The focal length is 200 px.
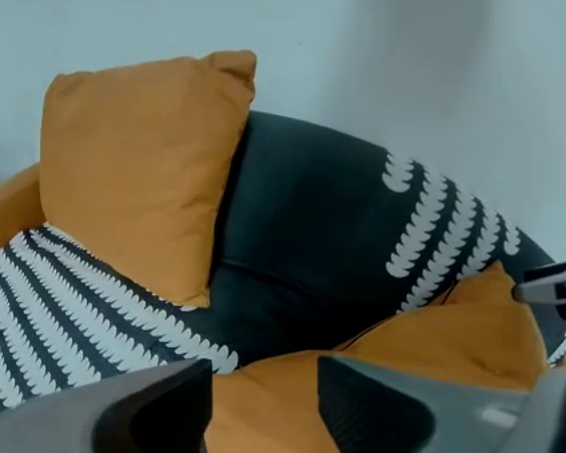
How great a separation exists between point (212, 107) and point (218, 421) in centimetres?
31.9

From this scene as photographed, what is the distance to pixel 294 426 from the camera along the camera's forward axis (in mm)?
119

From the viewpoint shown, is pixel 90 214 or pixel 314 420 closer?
pixel 314 420

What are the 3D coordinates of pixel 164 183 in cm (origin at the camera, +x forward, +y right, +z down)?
(22.1, -13.9, -5.5)

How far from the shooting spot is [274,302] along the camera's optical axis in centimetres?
33.9

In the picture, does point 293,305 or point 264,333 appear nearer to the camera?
point 264,333

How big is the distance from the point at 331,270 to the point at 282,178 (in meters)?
0.17

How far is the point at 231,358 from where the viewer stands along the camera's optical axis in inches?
9.33

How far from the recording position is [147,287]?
0.28m

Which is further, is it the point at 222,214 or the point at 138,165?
the point at 222,214

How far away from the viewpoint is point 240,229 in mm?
365

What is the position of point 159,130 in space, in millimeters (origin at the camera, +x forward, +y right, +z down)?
(206, -139, -117)

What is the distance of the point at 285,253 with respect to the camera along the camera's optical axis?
35.6cm

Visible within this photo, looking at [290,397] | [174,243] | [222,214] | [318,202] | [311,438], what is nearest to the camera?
[311,438]

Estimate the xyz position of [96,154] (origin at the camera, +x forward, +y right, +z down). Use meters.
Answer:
(0.219, -0.255, -0.114)

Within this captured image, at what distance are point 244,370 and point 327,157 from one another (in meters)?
0.31

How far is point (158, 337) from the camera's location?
0.758ft

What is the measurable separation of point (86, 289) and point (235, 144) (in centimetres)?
35.1

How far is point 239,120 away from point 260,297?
0.906ft

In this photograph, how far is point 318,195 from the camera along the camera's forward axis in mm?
319

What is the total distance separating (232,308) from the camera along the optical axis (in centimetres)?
31.3

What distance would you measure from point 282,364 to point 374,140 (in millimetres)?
359

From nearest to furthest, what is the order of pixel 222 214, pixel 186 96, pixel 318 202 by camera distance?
pixel 186 96, pixel 318 202, pixel 222 214
